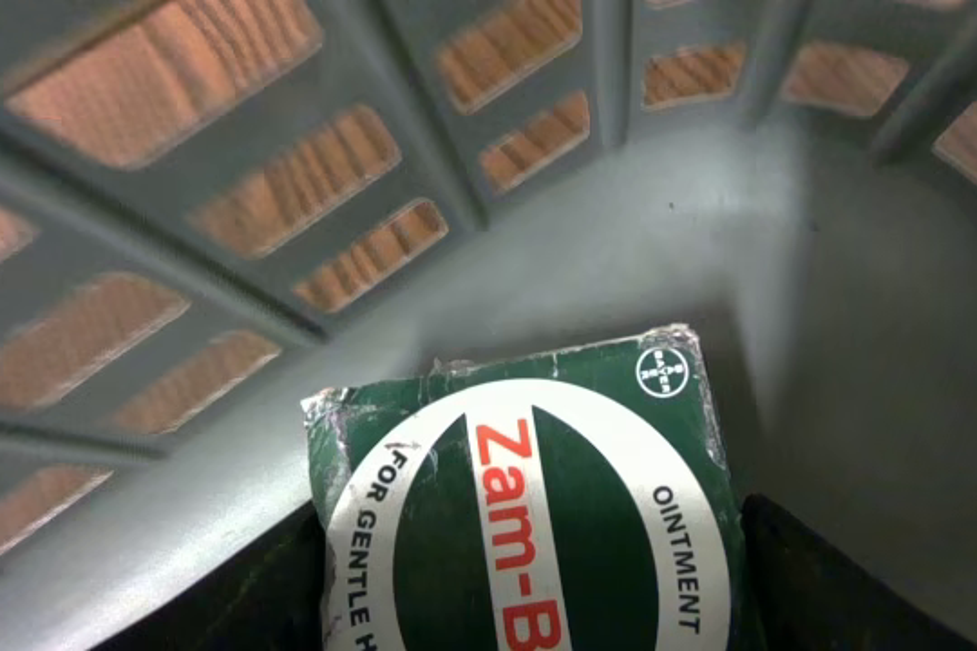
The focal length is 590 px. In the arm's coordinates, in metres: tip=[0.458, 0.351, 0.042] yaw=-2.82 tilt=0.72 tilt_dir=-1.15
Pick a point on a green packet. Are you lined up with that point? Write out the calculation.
Green packet: pixel (521, 494)
Going straight down, the gripper lands at: (523, 533)
Gap right in the image ≈ 0.001 m
Gap up in the image ≈ 0.007 m
Image right, in the arm's axes = (cos(yaw), sin(yaw)) = (cos(-2.82), sin(-2.82)) = (-0.949, -0.316)
Image up, in the arm's axes = (-sin(yaw), cos(yaw)) = (0.316, -0.949)
Move = gap right × image right + gap up × image up = 0.001 × (-0.949, -0.316) + 0.007 × (0.316, -0.949) = (0.001, -0.007) m
New position = tip + move = (0.458, 0.351) + (0.001, -0.007) = (0.459, 0.344) m
Distance to move = √(0.001² + (-0.007)²) = 0.007 m
Lined up (within 0.02 m)? 0.007 < 0.02, so yes
